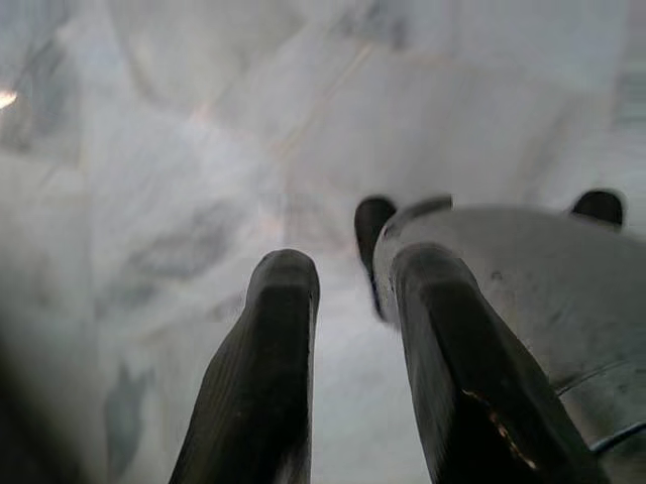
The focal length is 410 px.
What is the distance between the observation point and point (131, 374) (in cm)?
74.9

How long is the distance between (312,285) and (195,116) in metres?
0.616

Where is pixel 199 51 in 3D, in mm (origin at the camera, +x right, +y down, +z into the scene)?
(-194, -289, 620)

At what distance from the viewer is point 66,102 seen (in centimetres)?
65.2

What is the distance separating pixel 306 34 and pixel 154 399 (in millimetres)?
681

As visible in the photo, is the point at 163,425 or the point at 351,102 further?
the point at 163,425

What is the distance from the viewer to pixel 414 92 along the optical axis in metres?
0.603

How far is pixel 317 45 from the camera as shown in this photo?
1.978 feet

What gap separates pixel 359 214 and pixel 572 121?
13.31 inches

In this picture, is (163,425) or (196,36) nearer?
(196,36)

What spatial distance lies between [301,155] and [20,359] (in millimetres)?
701

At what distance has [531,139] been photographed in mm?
602

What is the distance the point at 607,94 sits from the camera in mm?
587

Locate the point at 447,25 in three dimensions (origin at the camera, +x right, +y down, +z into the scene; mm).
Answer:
(174, -311, 586)

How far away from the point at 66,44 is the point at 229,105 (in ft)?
0.916

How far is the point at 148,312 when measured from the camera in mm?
702

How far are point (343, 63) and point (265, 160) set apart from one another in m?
0.186

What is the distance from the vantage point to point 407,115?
608mm

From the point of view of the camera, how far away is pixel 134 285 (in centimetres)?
69.6

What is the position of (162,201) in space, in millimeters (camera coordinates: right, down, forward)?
(-266, -65, 659)
